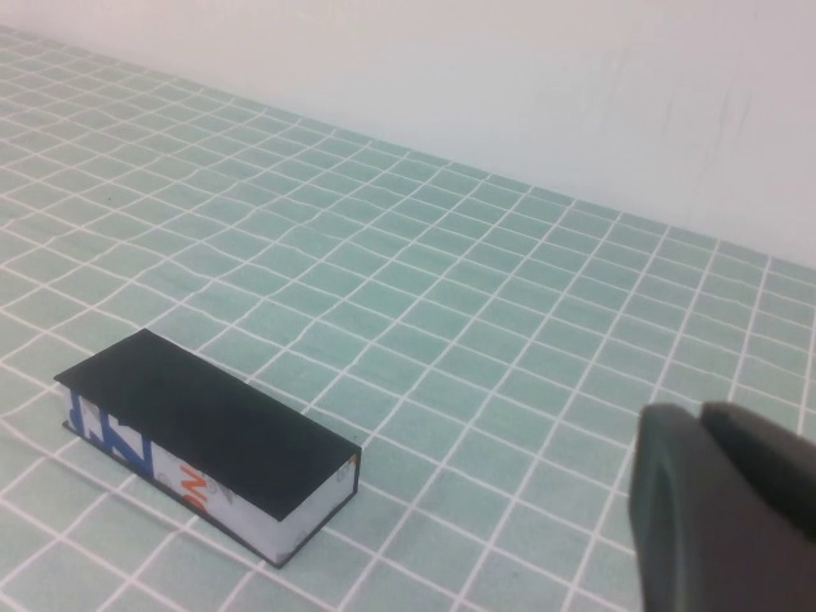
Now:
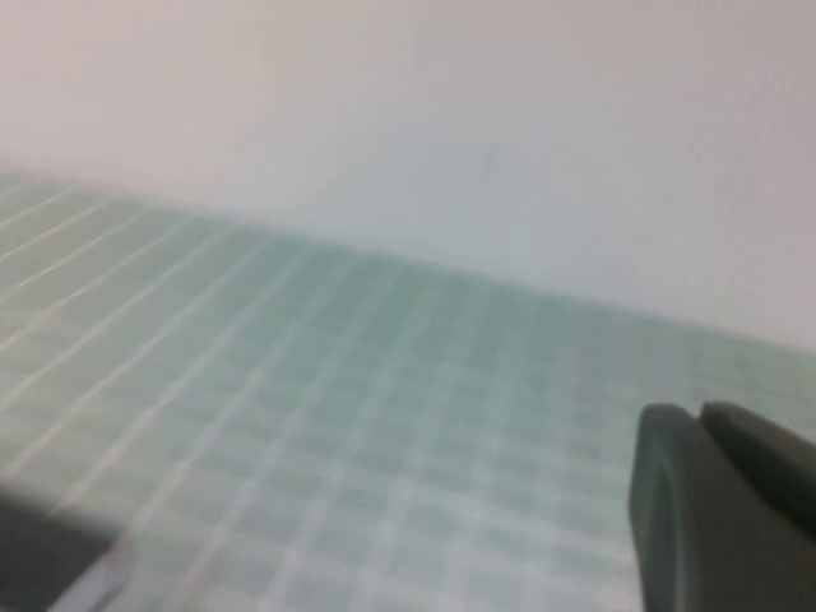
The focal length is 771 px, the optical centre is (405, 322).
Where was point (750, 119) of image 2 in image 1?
out of view
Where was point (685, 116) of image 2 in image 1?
out of view
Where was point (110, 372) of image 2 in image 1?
[344, 296]
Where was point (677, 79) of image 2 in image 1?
out of view
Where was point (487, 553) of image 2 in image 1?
hidden
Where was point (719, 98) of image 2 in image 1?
out of view
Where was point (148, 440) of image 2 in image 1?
[377, 364]
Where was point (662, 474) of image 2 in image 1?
on the gripper
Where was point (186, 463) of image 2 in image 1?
[411, 390]
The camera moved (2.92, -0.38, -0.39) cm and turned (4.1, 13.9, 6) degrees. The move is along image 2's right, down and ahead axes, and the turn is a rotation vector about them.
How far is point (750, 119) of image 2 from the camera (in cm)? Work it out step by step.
In image 1: out of view, so can't triangulate
Depth ≈ 68.3 cm
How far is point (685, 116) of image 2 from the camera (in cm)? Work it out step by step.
In image 1: out of view, so can't triangulate
Depth ≈ 70.3 cm
